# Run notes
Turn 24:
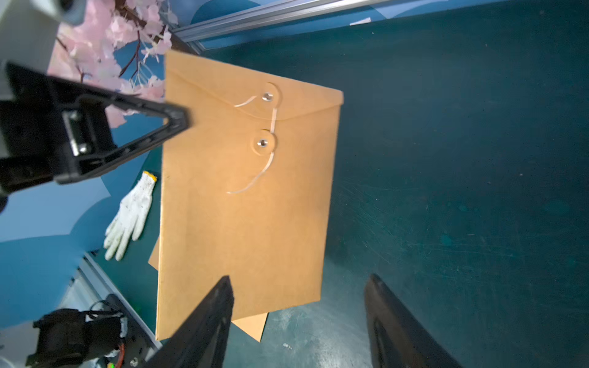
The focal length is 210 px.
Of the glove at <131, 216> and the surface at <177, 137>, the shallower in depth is the surface at <177, 137>.
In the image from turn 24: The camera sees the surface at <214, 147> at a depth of 17.4 centimeters.
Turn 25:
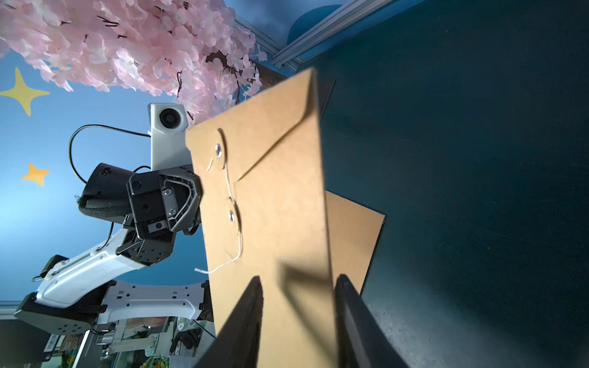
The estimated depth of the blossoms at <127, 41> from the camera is 34.9 centimeters.
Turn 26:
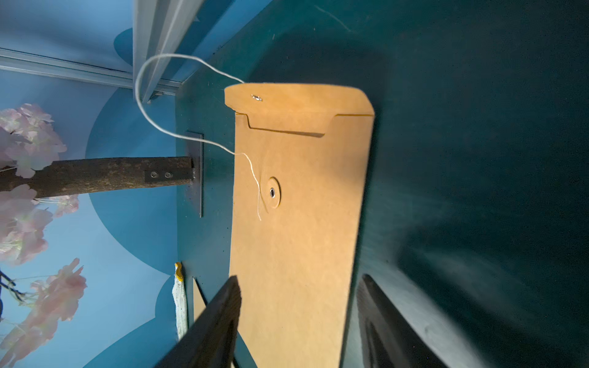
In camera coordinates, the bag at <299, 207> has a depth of 15.2 centimeters.
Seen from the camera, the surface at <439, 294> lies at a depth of 8.5 centimeters.
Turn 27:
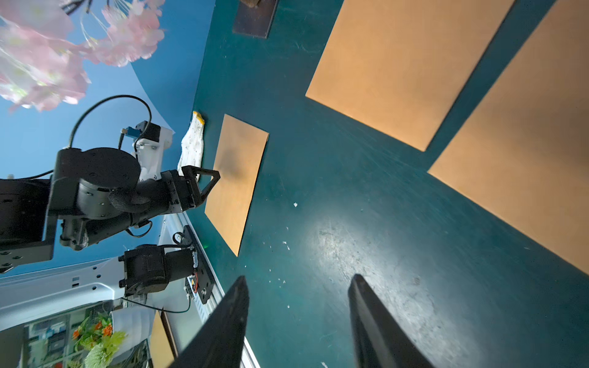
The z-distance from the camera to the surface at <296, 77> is 32.7 centimeters.
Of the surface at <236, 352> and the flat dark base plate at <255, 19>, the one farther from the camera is the flat dark base plate at <255, 19>.
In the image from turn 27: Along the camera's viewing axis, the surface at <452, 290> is 17.8 centimeters out.
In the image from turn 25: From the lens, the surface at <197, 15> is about 39.7 centimeters away.
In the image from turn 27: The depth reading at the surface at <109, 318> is 70.7 centimeters.
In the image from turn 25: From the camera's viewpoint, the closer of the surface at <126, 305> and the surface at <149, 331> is the surface at <126, 305>.
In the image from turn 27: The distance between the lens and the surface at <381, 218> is 22.4 centimeters.
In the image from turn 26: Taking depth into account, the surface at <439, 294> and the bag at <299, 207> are 9.1 centimeters apart.
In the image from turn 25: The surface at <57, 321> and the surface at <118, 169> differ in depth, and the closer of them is the surface at <118, 169>.
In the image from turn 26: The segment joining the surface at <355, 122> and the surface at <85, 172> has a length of 40.4 centimeters.
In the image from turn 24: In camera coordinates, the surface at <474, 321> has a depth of 23.4 centimeters.
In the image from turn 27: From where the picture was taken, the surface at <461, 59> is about 18.3 centimeters away.
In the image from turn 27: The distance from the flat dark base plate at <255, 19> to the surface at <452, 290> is 50.0 centimeters.
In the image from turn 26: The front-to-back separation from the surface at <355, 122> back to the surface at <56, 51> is 30.7 centimeters.
